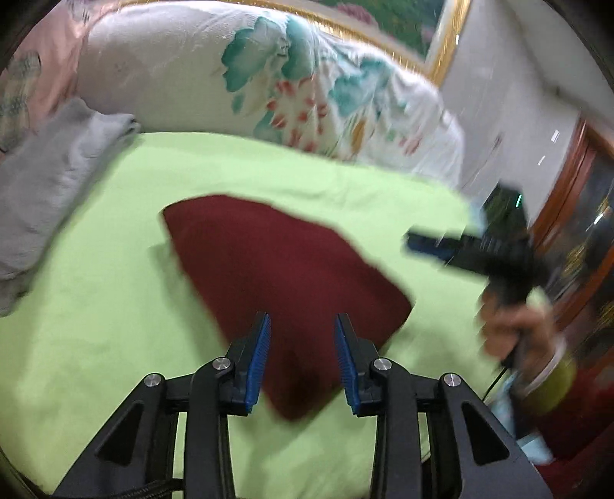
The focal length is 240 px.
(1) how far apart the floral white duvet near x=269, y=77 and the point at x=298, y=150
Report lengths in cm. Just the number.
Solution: 22.9
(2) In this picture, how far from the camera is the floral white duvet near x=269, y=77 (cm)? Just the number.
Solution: 43.8
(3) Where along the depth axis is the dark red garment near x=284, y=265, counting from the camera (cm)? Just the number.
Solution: 21.9
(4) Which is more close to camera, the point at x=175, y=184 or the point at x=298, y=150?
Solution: point at x=175, y=184
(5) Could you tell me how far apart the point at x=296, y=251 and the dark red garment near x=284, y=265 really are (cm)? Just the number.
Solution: 3.1
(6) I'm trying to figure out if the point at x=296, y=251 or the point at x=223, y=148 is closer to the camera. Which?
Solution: point at x=296, y=251
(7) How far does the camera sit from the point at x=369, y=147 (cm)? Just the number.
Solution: 67.6
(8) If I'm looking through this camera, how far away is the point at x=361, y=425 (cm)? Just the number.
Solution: 18.7
